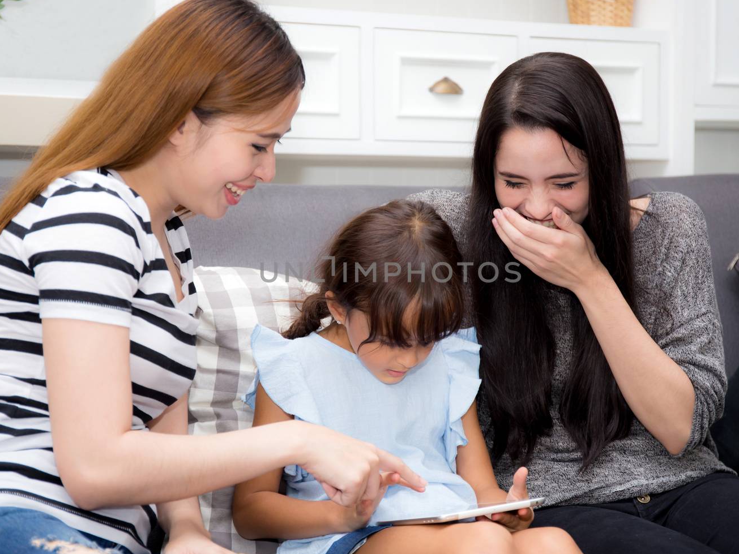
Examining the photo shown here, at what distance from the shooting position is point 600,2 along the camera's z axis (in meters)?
2.36

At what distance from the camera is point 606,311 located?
4.30 ft

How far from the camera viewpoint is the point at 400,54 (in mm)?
2128

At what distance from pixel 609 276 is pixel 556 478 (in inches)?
13.4

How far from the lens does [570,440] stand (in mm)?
1361

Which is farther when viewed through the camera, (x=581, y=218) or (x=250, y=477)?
(x=581, y=218)

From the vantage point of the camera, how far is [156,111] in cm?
97

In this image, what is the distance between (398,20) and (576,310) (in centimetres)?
103

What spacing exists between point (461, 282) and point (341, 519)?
423 mm

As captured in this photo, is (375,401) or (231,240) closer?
(375,401)

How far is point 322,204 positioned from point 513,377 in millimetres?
597

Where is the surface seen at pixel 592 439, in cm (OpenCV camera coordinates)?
(36, 26, 134)

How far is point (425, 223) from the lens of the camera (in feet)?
4.12

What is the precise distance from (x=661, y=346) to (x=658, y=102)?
45.8 inches

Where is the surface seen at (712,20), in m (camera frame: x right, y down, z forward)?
(0.98, -0.73, 2.33)

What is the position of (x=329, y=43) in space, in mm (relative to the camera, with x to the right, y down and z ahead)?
(-100, -583, 2070)

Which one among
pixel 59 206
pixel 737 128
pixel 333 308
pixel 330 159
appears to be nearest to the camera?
pixel 59 206

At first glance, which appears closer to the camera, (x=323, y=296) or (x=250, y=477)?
(x=250, y=477)

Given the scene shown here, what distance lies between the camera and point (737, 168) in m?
2.88

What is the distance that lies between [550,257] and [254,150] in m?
0.52

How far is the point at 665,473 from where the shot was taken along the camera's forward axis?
4.41 feet

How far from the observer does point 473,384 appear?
4.34 ft

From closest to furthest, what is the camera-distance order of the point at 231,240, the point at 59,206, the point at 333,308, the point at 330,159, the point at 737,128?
1. the point at 59,206
2. the point at 333,308
3. the point at 231,240
4. the point at 330,159
5. the point at 737,128
